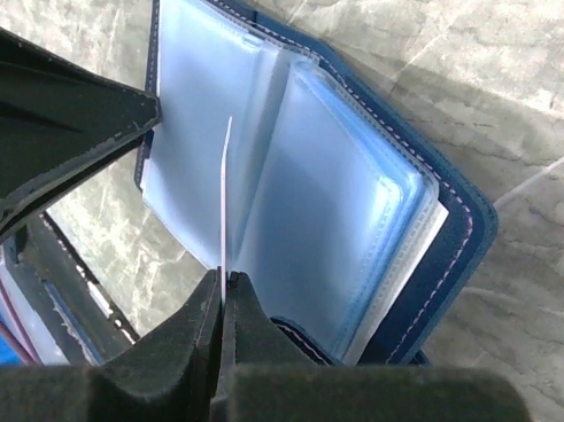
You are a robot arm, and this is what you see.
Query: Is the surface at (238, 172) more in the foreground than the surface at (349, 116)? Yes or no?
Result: No
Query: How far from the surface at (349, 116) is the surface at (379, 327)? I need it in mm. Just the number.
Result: 56
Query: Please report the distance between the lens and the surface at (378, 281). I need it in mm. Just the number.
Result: 128
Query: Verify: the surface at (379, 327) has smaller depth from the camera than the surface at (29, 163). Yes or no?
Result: Yes
